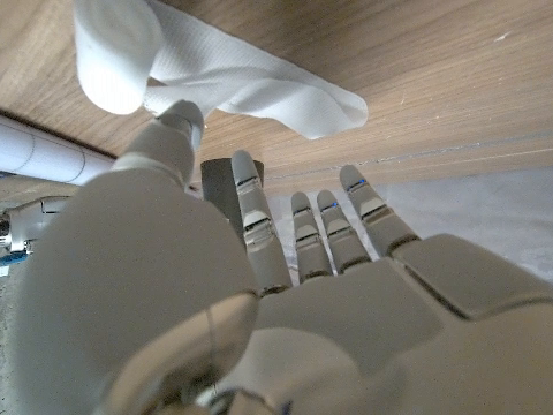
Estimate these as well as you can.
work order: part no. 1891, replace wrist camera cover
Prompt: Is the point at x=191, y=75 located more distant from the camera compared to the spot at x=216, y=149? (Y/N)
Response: N

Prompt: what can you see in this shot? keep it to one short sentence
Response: a grey robot hand, a crumpled white strip of material, a dark cylinder, a white roll-like object at the left and a wood-grain surface.

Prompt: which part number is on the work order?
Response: part no. 1891

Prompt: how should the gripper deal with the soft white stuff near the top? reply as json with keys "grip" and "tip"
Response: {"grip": "gentle pinch", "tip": "lift it slowly so it doesn't snag or unravel"}

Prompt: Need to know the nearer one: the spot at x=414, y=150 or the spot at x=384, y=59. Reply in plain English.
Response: The spot at x=384, y=59, by the look of it.

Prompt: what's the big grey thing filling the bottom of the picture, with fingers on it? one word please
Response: hand

